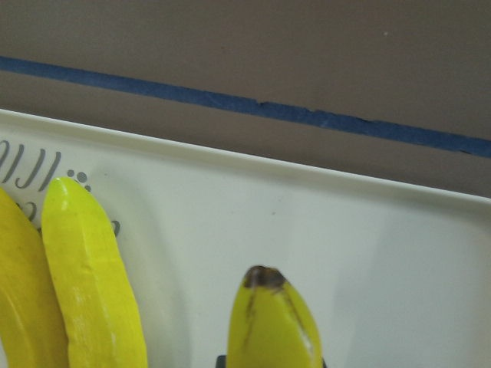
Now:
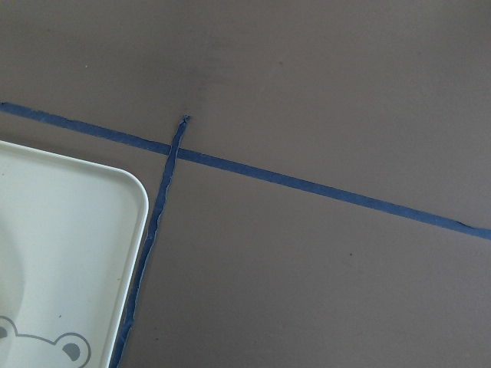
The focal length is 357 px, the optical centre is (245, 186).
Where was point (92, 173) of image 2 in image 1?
[419, 206]
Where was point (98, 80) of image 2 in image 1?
[410, 53]
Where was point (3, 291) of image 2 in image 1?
out of view
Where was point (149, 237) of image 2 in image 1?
out of view
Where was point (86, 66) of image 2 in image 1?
[387, 34]
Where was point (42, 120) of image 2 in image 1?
[325, 126]
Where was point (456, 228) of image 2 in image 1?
out of view
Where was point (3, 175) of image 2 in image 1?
[272, 214]
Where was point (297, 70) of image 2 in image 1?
out of view
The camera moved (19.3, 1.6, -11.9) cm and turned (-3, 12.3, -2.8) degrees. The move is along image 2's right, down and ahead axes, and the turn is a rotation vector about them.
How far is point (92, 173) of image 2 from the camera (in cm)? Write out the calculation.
Match in image 1: (419, 206)
Lens distortion: small
Without the rotation = (419, 206) rotated by (3, -12.3, 2.8) degrees = (331, 192)
Disparity in x = 331 − 92 = 239 px
Pixels from centre = 331 − 245 = 86 px
Depth = (focal length × move right − pixels from centre × move ahead) / disparity = (357 × 19.3 − 86 × (-11.9)) / 239 = (6890.1 − (-1023.4)) / 239 = 7913.5 / 239 = 33.1 cm
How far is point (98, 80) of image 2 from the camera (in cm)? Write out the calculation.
Match in image 1: (410, 53)
Lens distortion: small
Without the rotation = (410, 53) rotated by (3, -12.3, 2.8) degrees = (333, 48)
Disparity in x = 333 − 98 = 235 px
Pixels from centre = 333 − 245 = 88 px
Depth = (focal length × move right − pixels from centre × move ahead) / disparity = (357 × 19.3 − 88 × (-11.9)) / 235 = (6890.1 − (-1047.2)) / 235 = 7937.3 / 235 = 33.8 cm
